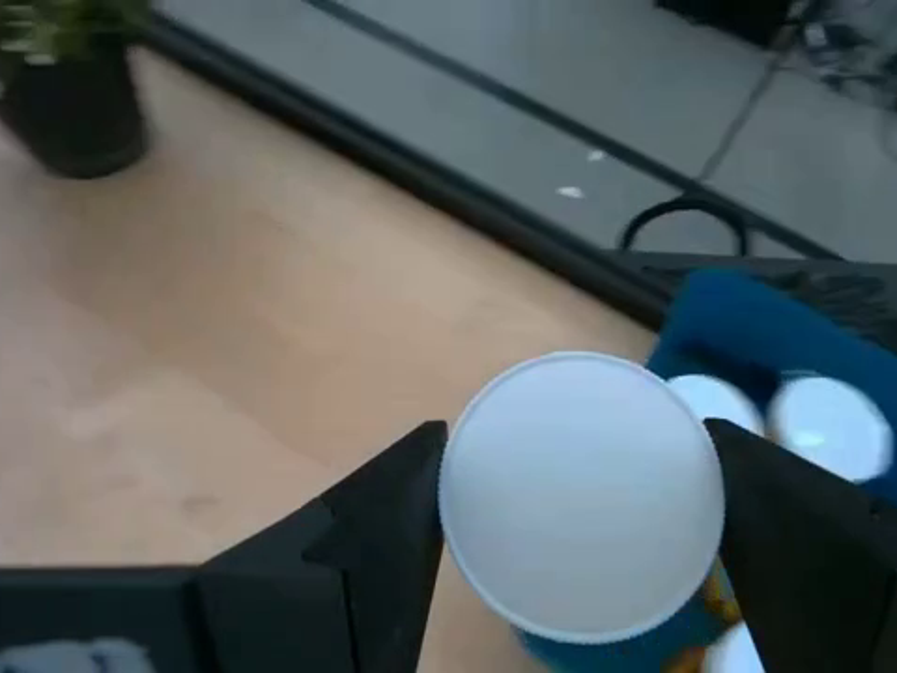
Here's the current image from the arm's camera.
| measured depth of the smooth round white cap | 93 millimetres |
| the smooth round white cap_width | 44 millimetres |
